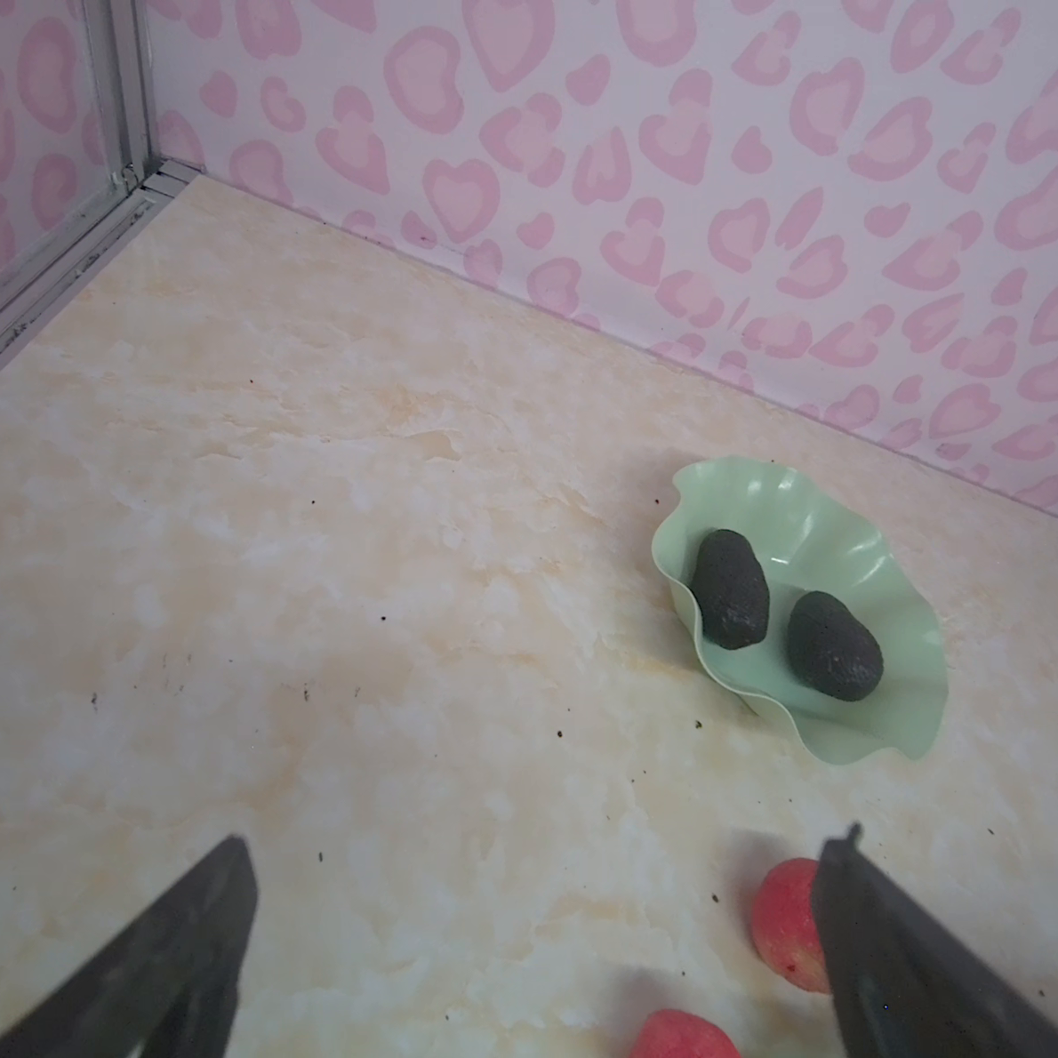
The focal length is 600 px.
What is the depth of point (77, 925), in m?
0.24
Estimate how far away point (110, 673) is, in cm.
29.5
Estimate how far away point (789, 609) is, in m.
0.48
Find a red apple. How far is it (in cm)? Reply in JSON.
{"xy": [784, 931], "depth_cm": 30.0}
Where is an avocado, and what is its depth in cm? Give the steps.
Pixel: (831, 646)
Opposite edges: (801, 680), (859, 621)
Span in the image = sqrt((859 - 801)^2 + (680 - 621)^2) = 83 px
Real span: about 5.5 cm
Depth = focal length * real span / span in the image = 600 * 5.5 / 83 = 39.8 cm
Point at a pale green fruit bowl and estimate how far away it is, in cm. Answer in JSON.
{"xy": [813, 539], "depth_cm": 48.9}
